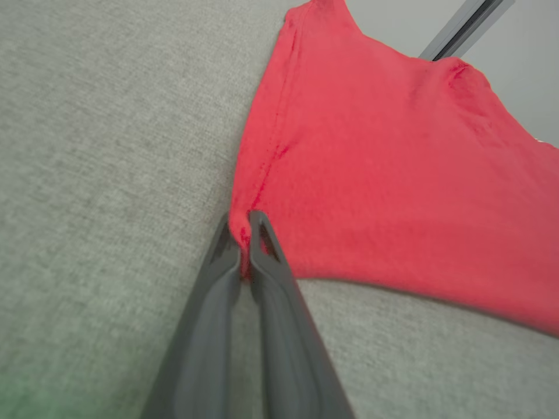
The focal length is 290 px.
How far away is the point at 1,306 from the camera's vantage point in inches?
2.43

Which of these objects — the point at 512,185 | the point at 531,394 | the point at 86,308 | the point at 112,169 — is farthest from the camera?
the point at 512,185

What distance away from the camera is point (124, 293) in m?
0.075

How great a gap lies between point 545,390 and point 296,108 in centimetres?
16.4

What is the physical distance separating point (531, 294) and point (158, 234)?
167mm

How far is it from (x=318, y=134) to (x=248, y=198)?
6.3cm

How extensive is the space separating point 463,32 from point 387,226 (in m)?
0.633

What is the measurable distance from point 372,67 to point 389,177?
113mm

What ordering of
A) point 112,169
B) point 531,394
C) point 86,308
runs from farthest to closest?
point 531,394, point 112,169, point 86,308

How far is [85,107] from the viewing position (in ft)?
0.322

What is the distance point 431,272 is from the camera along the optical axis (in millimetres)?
123

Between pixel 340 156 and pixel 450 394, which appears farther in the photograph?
pixel 340 156

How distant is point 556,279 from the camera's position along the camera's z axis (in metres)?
0.153

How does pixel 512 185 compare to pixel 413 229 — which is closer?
pixel 413 229

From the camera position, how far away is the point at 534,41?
54.3 cm

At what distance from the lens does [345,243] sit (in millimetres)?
114

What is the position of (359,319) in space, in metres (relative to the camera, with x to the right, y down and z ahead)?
(0.027, 0.037, 0.101)

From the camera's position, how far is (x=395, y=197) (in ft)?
0.463

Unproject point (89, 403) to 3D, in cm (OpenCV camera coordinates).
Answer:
(-4.4, 4.5, 6.1)

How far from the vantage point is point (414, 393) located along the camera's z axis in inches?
3.78

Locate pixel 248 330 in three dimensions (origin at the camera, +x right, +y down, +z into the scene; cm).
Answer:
(-0.9, 3.6, 8.4)

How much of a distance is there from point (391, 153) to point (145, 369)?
150 millimetres

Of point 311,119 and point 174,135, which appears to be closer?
point 174,135
